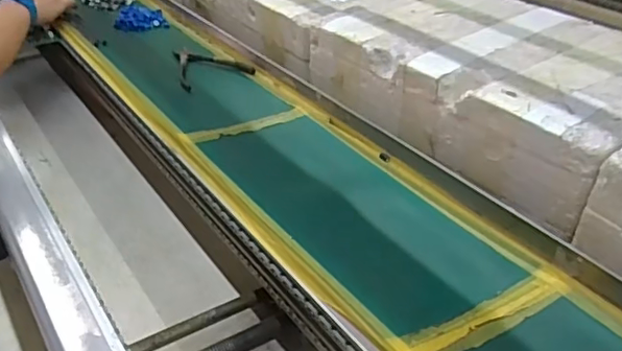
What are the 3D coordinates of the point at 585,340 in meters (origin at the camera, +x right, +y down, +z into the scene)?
(0.210, 0.127, 0.460)

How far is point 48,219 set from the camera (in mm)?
567

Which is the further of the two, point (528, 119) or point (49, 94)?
point (49, 94)

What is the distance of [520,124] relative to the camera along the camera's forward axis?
64.5 cm

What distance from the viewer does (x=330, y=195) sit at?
0.607 meters

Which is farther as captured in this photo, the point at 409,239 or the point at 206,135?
the point at 206,135

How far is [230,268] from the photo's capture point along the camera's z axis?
674mm

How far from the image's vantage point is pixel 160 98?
806 millimetres

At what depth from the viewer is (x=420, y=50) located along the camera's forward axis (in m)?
0.776

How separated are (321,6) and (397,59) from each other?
242 millimetres

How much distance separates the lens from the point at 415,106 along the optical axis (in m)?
0.761

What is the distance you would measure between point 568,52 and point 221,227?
0.488 m

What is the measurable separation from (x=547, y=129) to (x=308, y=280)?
0.978ft

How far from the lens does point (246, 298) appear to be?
2.007 ft

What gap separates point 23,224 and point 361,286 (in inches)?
13.04

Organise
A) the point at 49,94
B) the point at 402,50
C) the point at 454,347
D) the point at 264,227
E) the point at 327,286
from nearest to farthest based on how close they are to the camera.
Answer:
the point at 454,347, the point at 327,286, the point at 264,227, the point at 402,50, the point at 49,94

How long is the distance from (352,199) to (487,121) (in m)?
0.192

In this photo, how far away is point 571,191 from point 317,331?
30.6 centimetres

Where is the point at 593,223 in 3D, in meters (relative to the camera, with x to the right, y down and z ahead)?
(0.277, 0.048, 0.598)

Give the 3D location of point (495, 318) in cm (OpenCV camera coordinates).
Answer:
(14.6, 11.4, 47.3)

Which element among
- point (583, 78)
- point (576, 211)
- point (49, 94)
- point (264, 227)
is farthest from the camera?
point (49, 94)

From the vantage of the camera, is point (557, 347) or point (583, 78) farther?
point (583, 78)

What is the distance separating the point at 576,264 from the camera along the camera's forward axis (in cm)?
50.9
